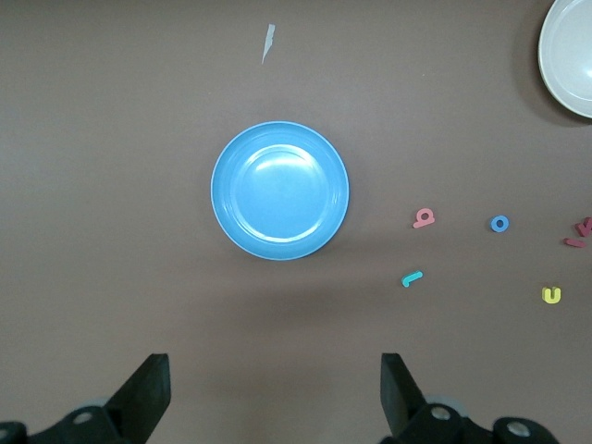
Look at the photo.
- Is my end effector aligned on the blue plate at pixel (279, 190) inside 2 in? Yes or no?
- No.
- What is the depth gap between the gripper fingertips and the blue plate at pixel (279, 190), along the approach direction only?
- Around 0.374 m.
